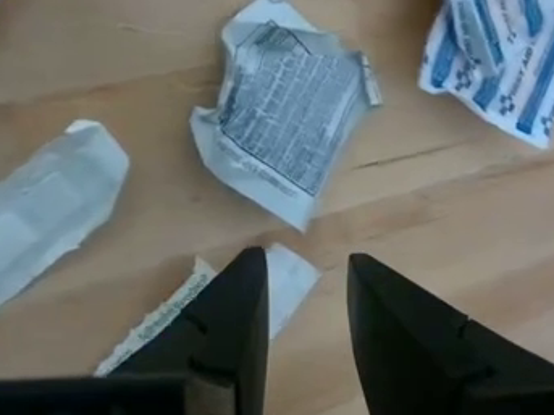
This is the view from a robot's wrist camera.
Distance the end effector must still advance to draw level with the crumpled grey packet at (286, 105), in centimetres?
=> 2.5 cm.
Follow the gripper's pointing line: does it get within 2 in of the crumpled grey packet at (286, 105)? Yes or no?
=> Yes.
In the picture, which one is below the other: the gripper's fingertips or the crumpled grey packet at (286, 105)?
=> The gripper's fingertips.
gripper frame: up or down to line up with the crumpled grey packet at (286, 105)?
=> Up.
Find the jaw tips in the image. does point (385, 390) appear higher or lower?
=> Lower.
